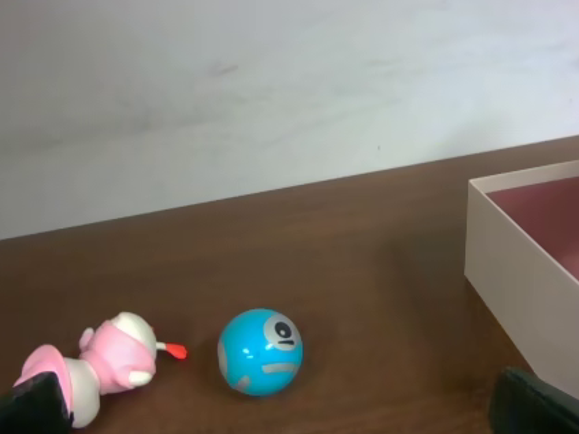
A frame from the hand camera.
**Using the blue ball as the anchor, say whether the pink toy is right or left of it in the image.**
left

**Would the blue ball be too wide for fingers opened to 3 centimeters? Reply YES or NO.**
YES

